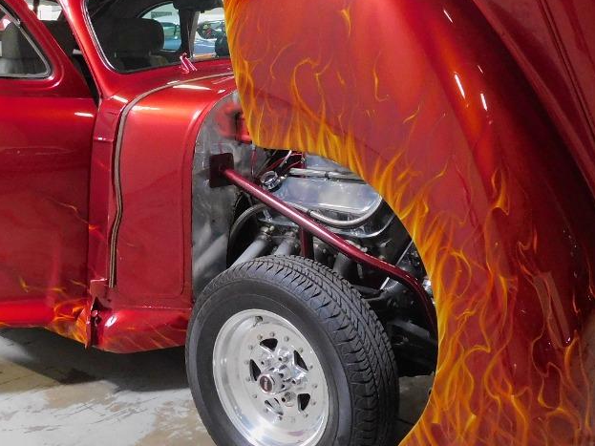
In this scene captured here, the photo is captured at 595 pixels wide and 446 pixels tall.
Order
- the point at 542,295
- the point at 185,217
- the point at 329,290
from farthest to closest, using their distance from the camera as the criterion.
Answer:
the point at 185,217
the point at 329,290
the point at 542,295

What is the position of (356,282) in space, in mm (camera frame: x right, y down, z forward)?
(193, 193, 2565)

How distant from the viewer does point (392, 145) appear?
1.87 metres

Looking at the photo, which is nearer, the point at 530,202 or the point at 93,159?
the point at 530,202

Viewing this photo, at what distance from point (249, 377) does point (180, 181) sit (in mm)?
674

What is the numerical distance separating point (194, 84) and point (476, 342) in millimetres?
1496

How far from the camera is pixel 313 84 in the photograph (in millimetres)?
1996

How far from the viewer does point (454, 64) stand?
1.82 metres

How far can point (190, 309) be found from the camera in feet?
8.91

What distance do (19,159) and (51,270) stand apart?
43 centimetres

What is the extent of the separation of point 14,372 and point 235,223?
1.22 m

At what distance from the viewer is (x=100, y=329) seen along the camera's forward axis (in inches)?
110

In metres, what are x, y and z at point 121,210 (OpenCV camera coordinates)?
(-0.62, -0.05, 2.66)

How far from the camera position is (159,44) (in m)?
3.19

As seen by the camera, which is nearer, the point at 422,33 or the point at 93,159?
the point at 422,33

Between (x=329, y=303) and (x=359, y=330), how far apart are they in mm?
108

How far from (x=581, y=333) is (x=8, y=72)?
2532 millimetres

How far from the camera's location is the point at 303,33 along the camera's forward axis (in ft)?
6.53

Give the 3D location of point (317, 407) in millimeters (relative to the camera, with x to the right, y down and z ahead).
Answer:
(55, 537, 2287)

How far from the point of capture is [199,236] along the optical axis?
2.66m

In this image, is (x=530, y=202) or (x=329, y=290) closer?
(x=530, y=202)

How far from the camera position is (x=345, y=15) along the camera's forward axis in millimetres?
1907

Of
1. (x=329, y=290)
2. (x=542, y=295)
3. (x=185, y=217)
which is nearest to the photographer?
(x=542, y=295)
